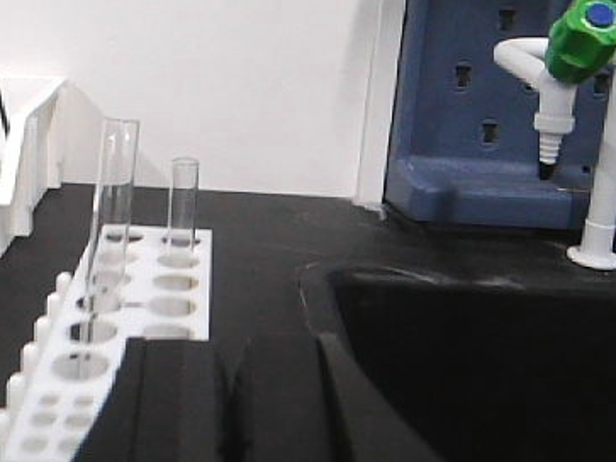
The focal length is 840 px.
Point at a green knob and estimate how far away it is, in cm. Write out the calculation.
Location: (588, 34)
Endpoints: (555, 23), (614, 54)
Size in pixels = √((614 − 555)² + (54 − 23)²) = 67 px
True size ≈ 3.8 cm
Distance from the camera = focal length × true size / size in pixels = 840 × 3.8 / 67 = 47.6 cm
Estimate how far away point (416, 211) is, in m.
0.786
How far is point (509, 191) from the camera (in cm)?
79.2
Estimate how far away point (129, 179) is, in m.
0.406
